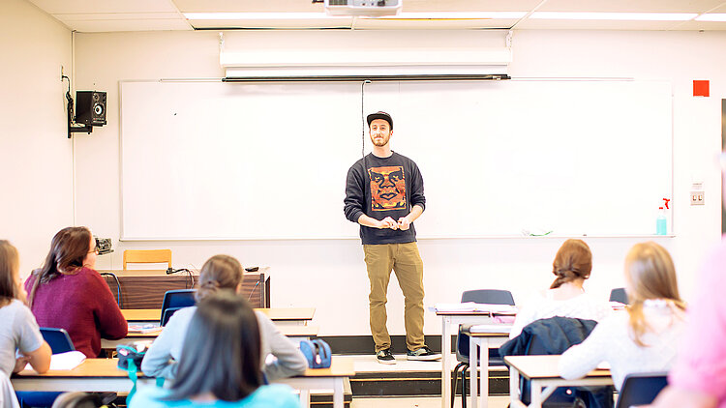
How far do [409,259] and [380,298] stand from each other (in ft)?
1.34

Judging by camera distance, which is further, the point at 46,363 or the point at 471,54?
the point at 471,54

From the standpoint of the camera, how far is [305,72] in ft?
18.0

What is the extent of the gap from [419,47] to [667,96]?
241cm

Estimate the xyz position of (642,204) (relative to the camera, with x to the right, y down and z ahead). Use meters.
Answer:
(2.66, 0.00, 5.73)

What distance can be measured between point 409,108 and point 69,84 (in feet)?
10.2

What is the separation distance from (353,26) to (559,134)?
2179 mm

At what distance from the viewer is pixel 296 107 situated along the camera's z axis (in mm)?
5598

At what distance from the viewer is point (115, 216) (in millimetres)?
5598

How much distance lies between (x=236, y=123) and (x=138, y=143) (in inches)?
36.4

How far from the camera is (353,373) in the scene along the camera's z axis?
7.72 ft

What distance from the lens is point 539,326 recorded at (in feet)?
8.91

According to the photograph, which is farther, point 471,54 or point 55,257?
point 471,54

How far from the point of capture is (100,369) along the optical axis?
248cm

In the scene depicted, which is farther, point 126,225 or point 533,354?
point 126,225

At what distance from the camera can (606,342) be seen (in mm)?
2143

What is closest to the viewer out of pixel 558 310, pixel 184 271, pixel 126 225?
pixel 558 310

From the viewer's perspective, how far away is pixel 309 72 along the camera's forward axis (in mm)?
5484

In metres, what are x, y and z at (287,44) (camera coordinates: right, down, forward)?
(-0.69, -1.47, 5.57)

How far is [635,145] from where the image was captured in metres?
5.71

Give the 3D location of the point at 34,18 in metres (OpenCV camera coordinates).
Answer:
(-2.68, -1.51, 4.90)

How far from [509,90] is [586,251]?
3.14 m

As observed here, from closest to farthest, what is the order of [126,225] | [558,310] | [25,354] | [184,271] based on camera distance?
[25,354] < [558,310] < [184,271] < [126,225]
